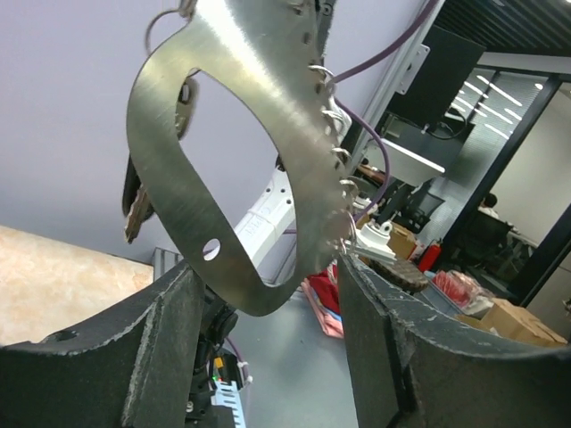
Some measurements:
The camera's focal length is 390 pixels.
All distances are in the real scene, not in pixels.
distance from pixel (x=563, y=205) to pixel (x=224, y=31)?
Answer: ~518cm
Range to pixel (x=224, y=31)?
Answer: ~13cm
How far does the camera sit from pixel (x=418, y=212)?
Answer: ~529cm
